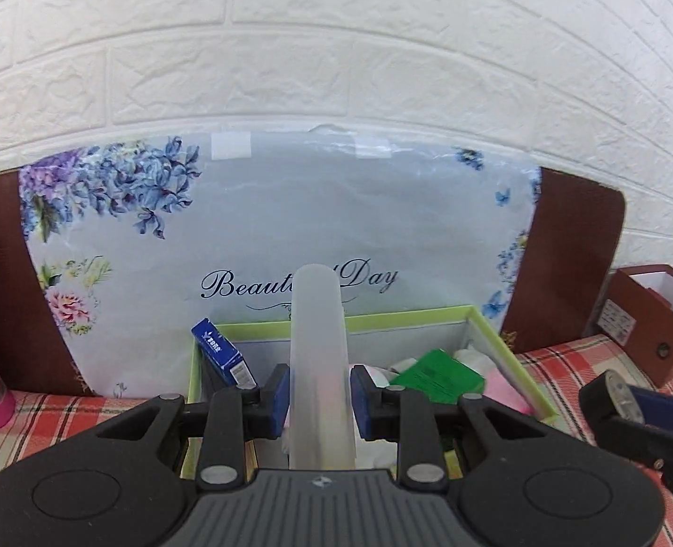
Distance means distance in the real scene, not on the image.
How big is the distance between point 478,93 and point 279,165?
0.653 ft

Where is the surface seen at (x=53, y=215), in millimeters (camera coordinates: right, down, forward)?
(-229, -51, 214)

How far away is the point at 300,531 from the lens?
0.04 metres

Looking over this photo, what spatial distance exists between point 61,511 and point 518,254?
404 mm

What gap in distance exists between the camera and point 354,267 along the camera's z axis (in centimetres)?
30.5

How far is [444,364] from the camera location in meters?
0.29

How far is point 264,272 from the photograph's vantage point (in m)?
0.29

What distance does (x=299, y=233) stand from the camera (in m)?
0.28

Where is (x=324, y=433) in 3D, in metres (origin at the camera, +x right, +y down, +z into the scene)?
(-0.004, 0.063, 0.128)

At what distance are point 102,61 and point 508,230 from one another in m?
0.40

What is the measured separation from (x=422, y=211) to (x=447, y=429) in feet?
0.76

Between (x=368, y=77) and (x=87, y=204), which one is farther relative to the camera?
(x=368, y=77)

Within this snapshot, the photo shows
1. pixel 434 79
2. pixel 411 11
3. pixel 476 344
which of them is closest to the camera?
pixel 411 11

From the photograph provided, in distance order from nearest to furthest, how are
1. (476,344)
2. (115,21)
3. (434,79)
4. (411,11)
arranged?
(115,21), (411,11), (434,79), (476,344)

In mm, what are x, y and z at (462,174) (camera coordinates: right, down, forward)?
(112, -88, 288)

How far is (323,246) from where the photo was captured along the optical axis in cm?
28.8

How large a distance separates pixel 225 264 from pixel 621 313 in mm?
579

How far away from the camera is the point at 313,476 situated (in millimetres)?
59

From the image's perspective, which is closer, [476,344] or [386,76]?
[386,76]

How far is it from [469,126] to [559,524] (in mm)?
323

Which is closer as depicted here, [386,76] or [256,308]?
[386,76]

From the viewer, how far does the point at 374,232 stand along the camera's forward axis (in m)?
0.29

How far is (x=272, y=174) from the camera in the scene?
252 millimetres
